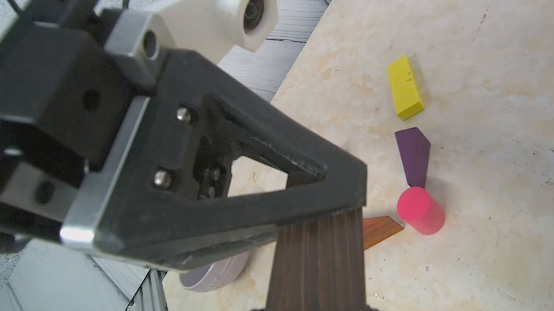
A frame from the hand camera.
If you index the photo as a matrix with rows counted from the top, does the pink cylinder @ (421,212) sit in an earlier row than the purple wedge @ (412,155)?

no

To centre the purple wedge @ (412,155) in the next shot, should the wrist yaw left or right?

right

